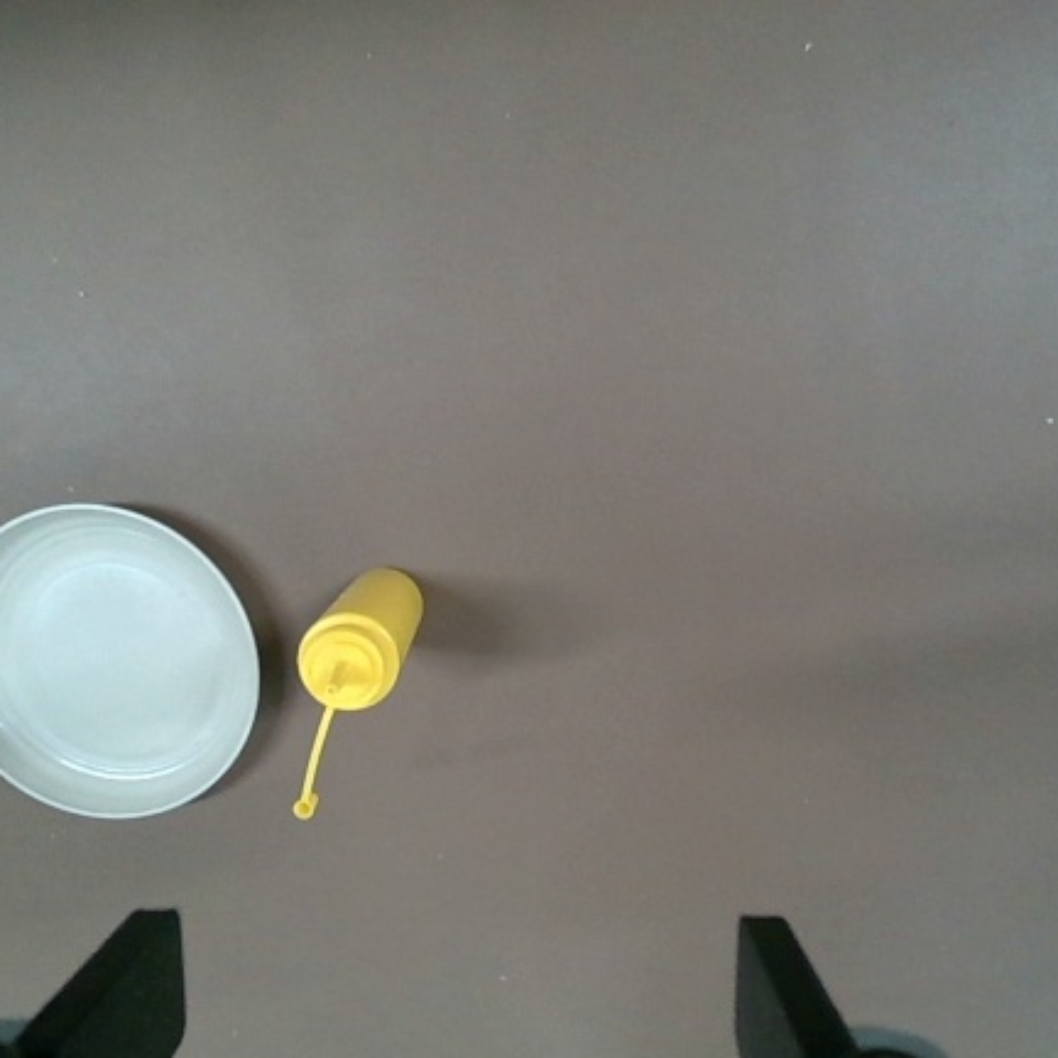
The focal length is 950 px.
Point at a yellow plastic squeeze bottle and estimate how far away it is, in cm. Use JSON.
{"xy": [353, 655], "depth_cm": 43.5}
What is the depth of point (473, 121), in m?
0.523
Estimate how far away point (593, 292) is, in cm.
53.9
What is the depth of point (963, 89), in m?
0.511
